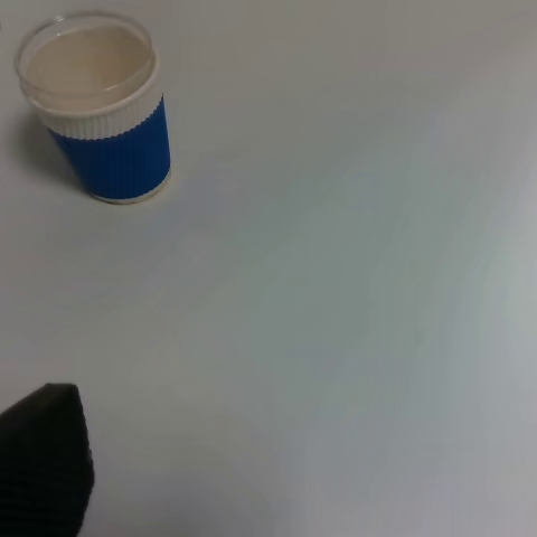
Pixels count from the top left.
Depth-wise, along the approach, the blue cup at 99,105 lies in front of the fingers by 270 millimeters.
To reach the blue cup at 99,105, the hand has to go left.
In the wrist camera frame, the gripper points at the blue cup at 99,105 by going up.
